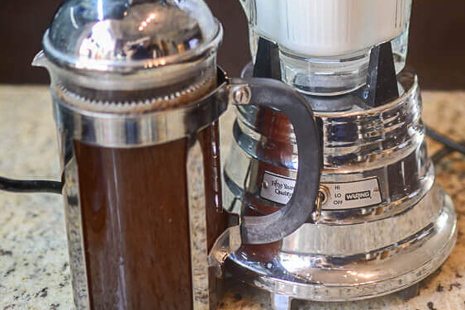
From the lens, the chrome french press lid @ (126, 1) is about 27.5 inches away.
From the viewpoint of this photo, the chrome blender base @ (356, 201) is 30.4 inches away.
The camera is separated from the spot at pixel (147, 108) by 27.4 inches.
The spot at pixel (44, 141) sits 39.3 inches from the camera.
The depth of the spot at pixel (149, 1) is 27.6 inches.
A string stretched from the chrome french press lid @ (126, 1) to the chrome blender base @ (356, 201) would measure 7.8 inches.
Seen from the camera, the spot at pixel (293, 263) lies at a depth of 30.5 inches.
